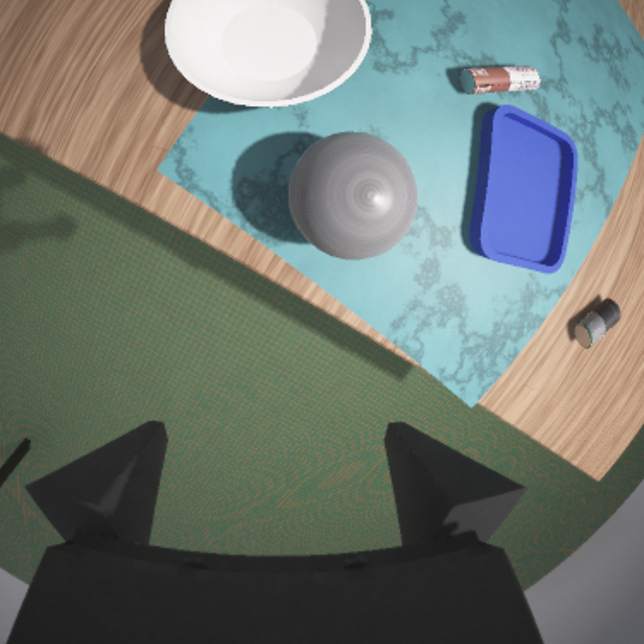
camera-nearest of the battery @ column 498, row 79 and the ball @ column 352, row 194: the ball
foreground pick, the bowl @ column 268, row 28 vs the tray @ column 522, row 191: the bowl
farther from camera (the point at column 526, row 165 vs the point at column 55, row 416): the point at column 55, row 416
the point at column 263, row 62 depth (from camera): 154 millimetres
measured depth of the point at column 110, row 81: 144 millimetres
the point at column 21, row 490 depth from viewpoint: 1211 millimetres
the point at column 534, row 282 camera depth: 236 millimetres
